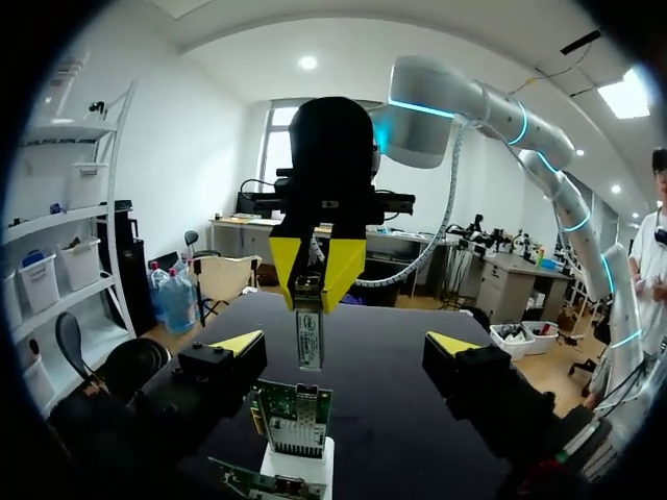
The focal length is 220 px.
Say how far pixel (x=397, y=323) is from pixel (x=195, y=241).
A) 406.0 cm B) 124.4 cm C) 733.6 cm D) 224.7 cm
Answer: D)
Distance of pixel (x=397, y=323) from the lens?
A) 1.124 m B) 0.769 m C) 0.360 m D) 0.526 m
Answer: D)
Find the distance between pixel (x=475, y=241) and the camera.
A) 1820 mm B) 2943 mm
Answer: A)
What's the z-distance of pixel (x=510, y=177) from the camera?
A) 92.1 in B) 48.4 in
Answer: A)
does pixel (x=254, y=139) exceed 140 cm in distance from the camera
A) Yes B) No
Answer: A)
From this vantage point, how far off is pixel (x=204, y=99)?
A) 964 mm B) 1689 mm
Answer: B)
